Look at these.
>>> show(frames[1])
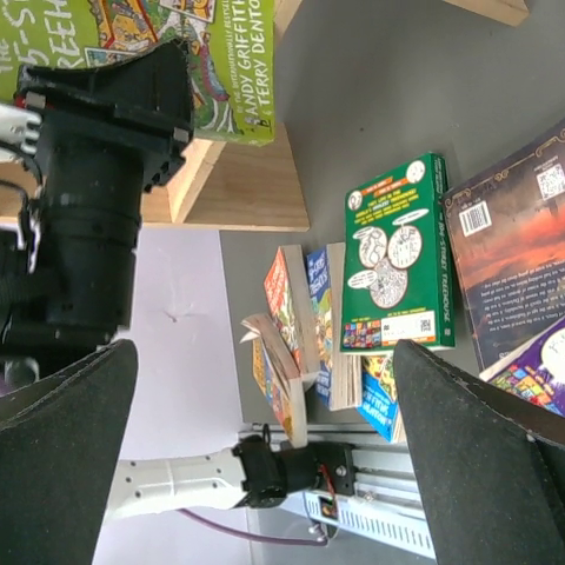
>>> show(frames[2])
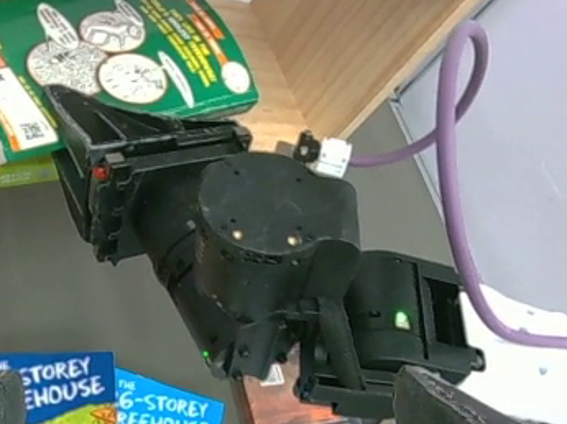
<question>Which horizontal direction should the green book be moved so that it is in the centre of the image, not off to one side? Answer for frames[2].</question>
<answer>right</answer>
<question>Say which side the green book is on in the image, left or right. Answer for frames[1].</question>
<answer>right</answer>
